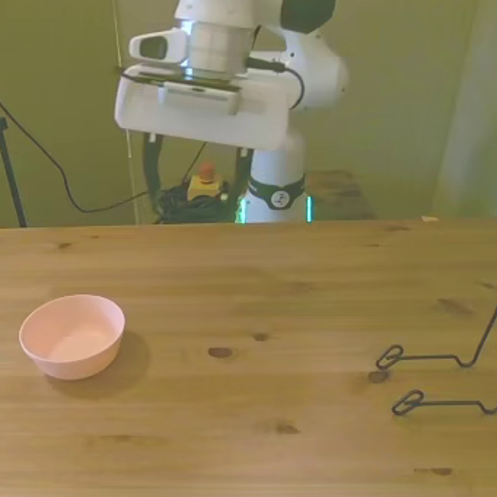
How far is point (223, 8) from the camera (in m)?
0.587
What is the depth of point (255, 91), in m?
0.632
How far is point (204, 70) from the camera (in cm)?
60.8
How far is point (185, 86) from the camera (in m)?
0.642
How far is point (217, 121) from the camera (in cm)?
65.0
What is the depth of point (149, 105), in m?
0.655
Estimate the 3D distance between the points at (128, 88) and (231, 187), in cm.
16.2
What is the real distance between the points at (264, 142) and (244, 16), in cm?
13.2
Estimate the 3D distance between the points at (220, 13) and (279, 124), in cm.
13.1
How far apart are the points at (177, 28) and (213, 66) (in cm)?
5.6
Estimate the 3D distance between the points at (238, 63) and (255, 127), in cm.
7.1
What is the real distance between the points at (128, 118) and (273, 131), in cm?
16.5
